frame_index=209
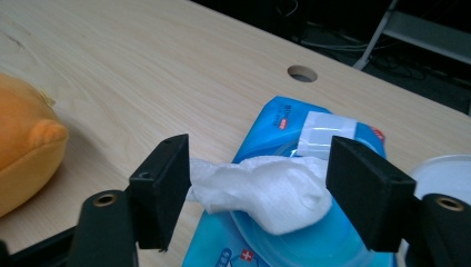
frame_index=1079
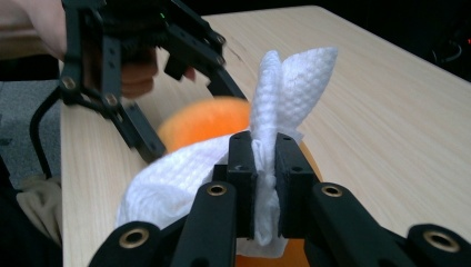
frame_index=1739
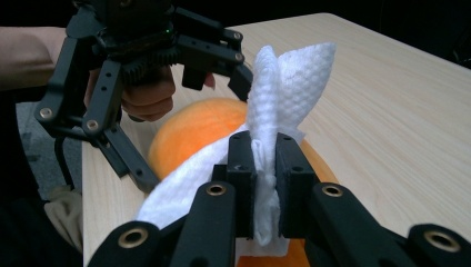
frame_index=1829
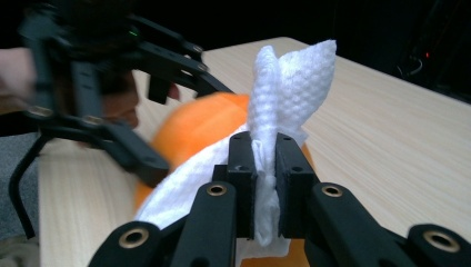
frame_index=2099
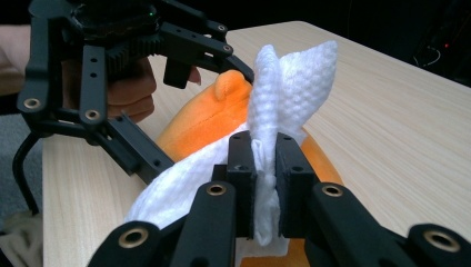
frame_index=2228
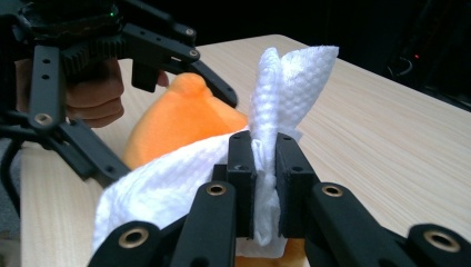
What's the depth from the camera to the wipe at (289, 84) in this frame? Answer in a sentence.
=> The wipe at (289, 84) is at a depth of 4 in.
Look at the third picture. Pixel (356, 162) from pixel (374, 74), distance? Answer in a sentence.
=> The real-world distance between pixel (356, 162) and pixel (374, 74) is approximately 8 in.
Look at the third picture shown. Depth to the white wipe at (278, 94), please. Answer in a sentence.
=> By my estimate, the white wipe at (278, 94) is 4 in from the camera.
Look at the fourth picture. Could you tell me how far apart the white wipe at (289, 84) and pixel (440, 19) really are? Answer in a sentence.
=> Going straight from the white wipe at (289, 84) to pixel (440, 19) covers 68 in.
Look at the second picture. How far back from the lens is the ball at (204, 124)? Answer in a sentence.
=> Relative to the camera, the ball at (204, 124) sits at a depth of 5 in.
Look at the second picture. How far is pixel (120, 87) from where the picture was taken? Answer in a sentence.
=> The distance from the camera to pixel (120, 87) is 6 in.
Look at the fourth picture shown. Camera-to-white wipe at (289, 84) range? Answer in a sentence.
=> The white wipe at (289, 84) lies at roughly 4 in from the camera.
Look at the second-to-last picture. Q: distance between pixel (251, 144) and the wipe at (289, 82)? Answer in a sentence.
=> As the crow flies, pixel (251, 144) to the wipe at (289, 82) is 2 in.
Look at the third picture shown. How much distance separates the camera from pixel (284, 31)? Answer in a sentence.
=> The camera is separated from pixel (284, 31) by 21 in.
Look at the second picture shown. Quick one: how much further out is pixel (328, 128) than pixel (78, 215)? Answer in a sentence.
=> From the viewpoint, pixel (328, 128) is farther than pixel (78, 215) by approximately 4 in.
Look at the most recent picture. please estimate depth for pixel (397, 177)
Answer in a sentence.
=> The range from the camera to pixel (397, 177) is 11 in.
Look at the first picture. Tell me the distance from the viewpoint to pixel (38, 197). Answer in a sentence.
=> The z-distance from the camera to pixel (38, 197) is 8 in.
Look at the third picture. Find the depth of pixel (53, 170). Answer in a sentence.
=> Pixel (53, 170) sits 44 in from the camera.
